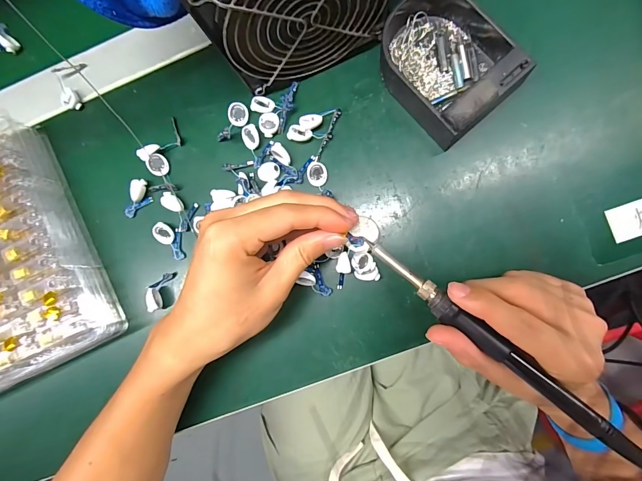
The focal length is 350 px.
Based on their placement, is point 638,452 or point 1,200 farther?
point 1,200

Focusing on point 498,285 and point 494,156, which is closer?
point 498,285

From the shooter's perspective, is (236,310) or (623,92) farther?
(623,92)

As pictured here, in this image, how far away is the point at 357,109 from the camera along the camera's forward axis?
11.21 inches

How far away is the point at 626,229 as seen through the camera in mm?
252

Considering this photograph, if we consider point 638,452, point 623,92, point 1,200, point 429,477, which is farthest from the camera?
point 429,477

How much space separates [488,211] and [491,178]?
0.084 ft

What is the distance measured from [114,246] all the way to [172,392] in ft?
0.467

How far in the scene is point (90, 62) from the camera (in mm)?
321

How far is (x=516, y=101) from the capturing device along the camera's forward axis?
10.40 inches

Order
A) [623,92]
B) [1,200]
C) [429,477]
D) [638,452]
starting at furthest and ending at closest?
[429,477]
[1,200]
[623,92]
[638,452]

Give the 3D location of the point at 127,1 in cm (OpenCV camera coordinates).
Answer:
(-11.8, -14.6, 22.1)

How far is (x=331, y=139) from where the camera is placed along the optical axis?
28.5 centimetres

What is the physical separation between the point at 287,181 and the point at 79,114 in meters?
0.200

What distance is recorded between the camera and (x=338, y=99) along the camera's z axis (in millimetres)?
288

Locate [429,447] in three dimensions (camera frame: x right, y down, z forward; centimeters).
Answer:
(13.0, 24.8, 40.6)

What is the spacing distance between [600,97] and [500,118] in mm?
75

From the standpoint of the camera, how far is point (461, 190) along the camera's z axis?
10.69 inches

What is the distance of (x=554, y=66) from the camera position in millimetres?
262

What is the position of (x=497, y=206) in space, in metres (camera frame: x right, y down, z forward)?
(0.139, -0.027, 0.269)

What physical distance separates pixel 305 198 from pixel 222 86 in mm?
157

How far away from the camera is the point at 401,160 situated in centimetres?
27.8

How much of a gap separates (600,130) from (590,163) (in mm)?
25
